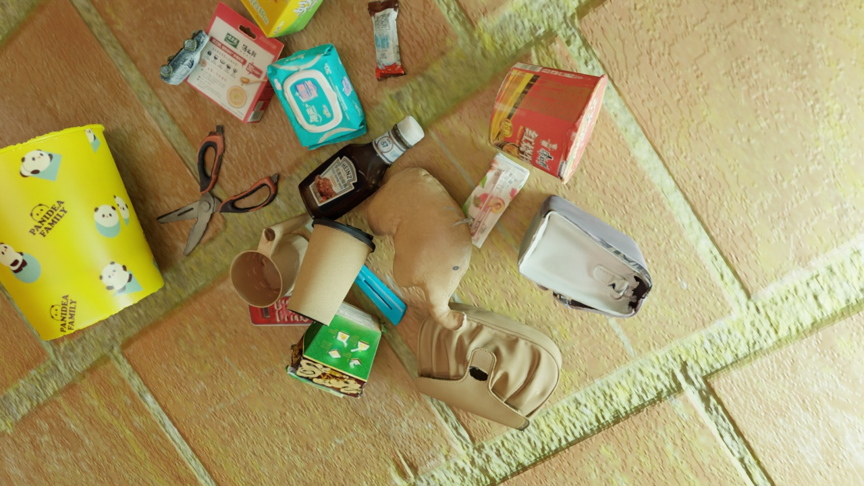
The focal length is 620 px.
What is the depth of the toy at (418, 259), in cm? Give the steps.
Edges: (393, 174), (463, 325)
True span ≈ 22.1 cm
Apparent span = √((463 − 393)² + (325 − 174)²) = 166 px
Distance = focal length × true span ÷ apparent span = 620 × 22.1 ÷ 166 = 82.5 cm
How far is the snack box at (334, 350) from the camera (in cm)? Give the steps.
Edges: (353, 305), (320, 388)
True span ≈ 13.0 cm
Apparent span = √((353 − 320)² + (388 − 305)²) = 89 px
Distance = focal length × true span ÷ apparent span = 620 × 13.0 ÷ 89 = 90.6 cm
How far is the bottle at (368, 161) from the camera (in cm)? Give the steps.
Edges: (307, 209), (418, 123)
True span ≈ 19.7 cm
Apparent span = √((418 − 307)² + (209 − 123)²) = 140 px
Distance = focal length × true span ÷ apparent span = 620 × 19.7 ÷ 140 = 87.2 cm
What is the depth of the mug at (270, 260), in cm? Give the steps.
Edges: (237, 293), (311, 220)
True span ≈ 14.9 cm
Apparent span = √((311 − 237)² + (293 − 220)²) = 104 px
Distance = focal length × true span ÷ apparent span = 620 × 14.9 ÷ 104 = 88.8 cm
